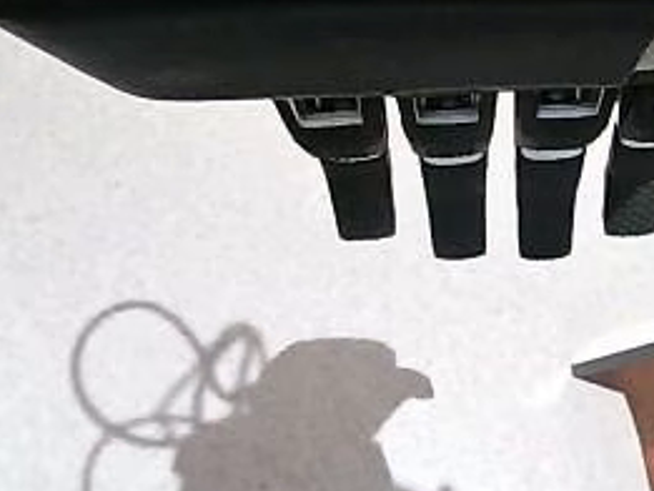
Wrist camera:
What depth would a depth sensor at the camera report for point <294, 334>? Roughly 58.3 centimeters.
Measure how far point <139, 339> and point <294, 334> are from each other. Roughly 10.1 centimeters.
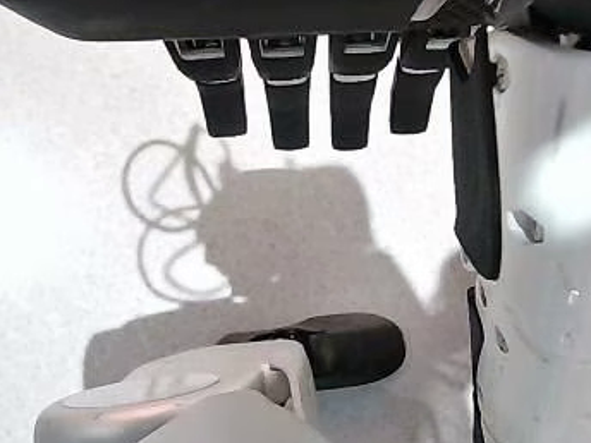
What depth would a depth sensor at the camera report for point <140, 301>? Roughly 54.1 centimeters.
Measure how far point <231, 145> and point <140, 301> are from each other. Roughly 17.6 centimeters.
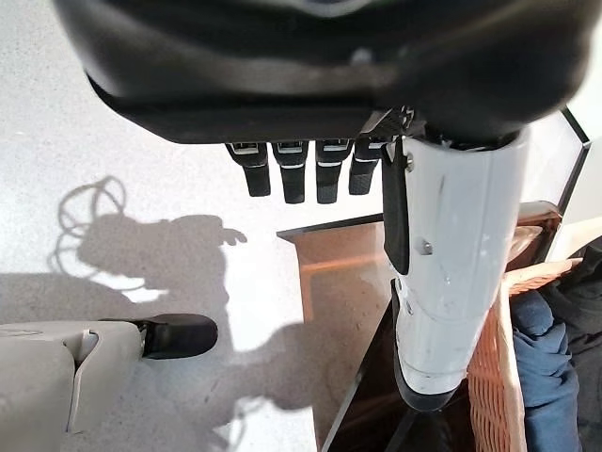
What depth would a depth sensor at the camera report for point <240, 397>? Roughly 49.6 centimeters.
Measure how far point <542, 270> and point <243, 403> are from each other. Roughly 46.0 centimeters.
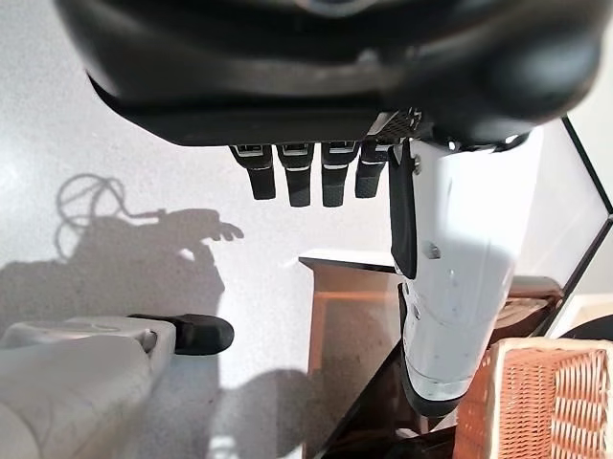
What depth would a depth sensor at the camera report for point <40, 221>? Roughly 47.7 centimeters.
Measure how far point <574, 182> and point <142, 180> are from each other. Roughly 162.5 centimeters.
